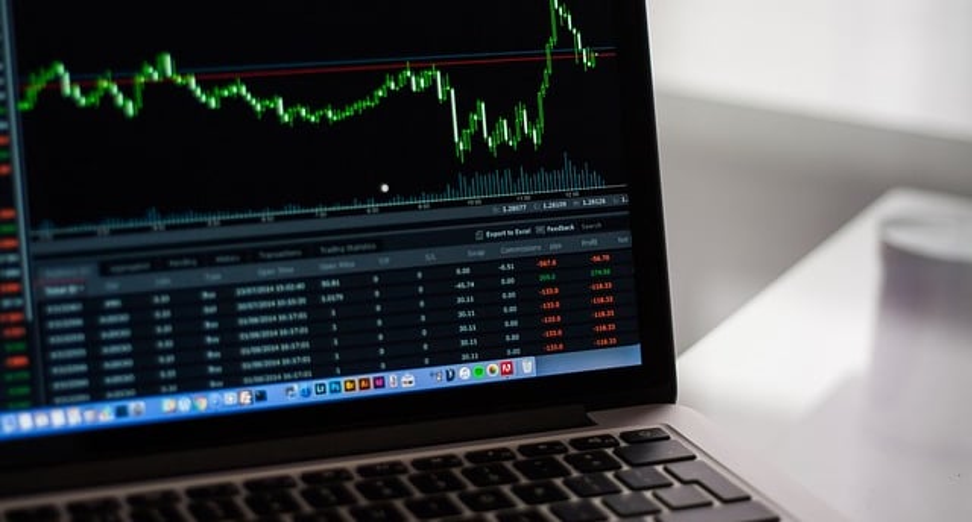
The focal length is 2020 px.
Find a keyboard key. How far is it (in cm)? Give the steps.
Pixel: (708, 480)
Endpoints: (669, 465), (747, 499)
Size in pixels = sqrt((747 - 669)**2 + (499 - 465)**2) = 85 px
Real size ~ 3.0 cm
Distance = focal length * real size / size in pixels = 2020 * 3.0 / 85 = 71.3 cm
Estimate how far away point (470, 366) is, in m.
0.735
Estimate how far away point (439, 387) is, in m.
0.732
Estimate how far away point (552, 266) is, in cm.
74.5
